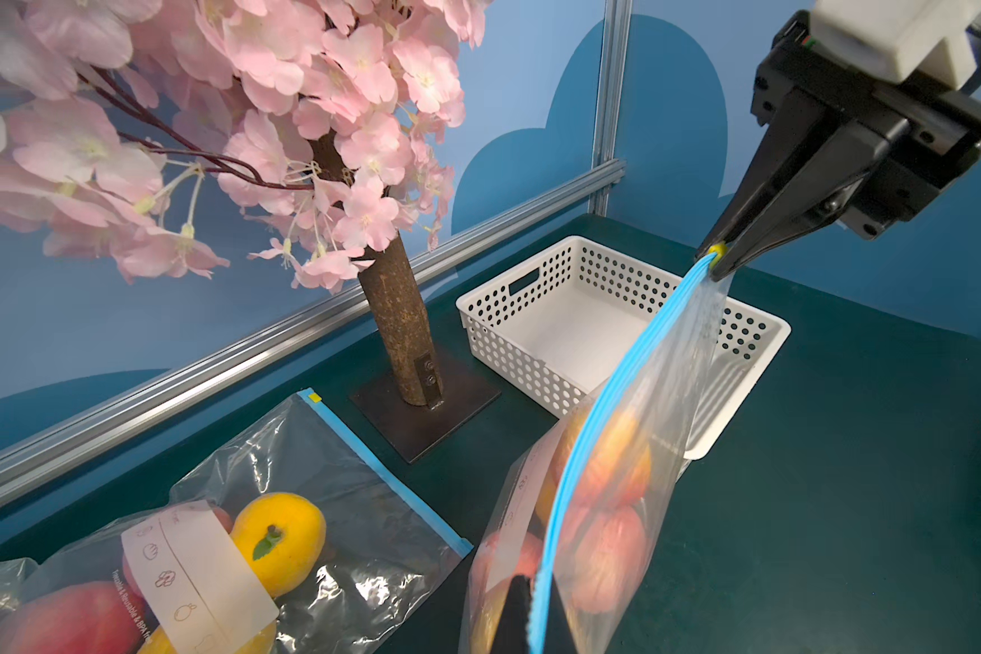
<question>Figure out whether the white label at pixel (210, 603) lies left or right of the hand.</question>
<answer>Left</answer>
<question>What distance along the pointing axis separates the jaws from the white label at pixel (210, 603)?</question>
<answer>9 centimeters</answer>
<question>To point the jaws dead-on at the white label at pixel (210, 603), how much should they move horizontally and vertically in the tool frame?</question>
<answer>Left: 21 centimeters, then down: 15 centimeters</answer>
